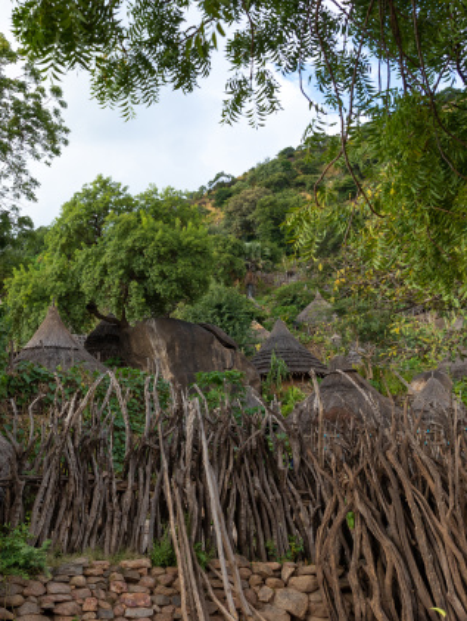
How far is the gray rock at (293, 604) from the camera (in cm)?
577.9
